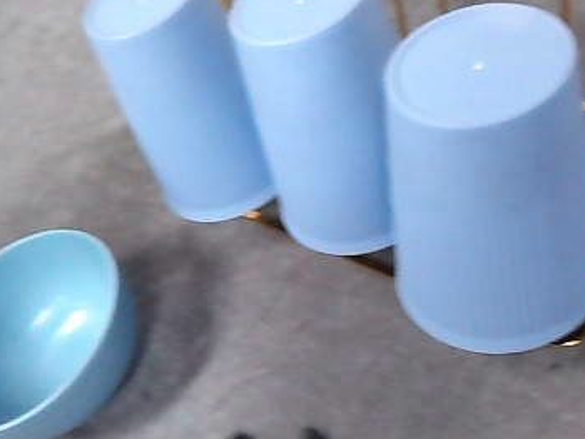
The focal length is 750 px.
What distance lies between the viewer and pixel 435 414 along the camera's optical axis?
32.5 cm

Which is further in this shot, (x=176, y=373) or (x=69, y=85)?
(x=69, y=85)

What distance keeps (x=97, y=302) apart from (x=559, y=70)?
0.289 metres

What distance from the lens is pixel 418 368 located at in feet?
1.122

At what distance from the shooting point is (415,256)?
0.272 m

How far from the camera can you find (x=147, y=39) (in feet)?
1.042

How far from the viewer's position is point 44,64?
2.149ft

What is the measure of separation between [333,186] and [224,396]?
128mm

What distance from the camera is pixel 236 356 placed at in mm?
388

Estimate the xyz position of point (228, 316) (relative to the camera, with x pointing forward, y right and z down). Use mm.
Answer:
(406, -35, 53)

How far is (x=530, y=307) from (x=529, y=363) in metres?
0.068

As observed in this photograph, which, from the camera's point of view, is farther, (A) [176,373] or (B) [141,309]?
(B) [141,309]

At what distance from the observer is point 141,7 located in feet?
1.074

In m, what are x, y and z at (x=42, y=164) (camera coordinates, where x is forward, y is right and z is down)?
(0.567, -0.187, -0.041)

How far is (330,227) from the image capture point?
1.109 feet

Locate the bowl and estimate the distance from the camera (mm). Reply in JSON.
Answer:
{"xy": [29, 334], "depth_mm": 430}

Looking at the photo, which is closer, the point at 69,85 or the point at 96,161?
the point at 96,161

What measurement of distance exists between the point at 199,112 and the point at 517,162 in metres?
0.159
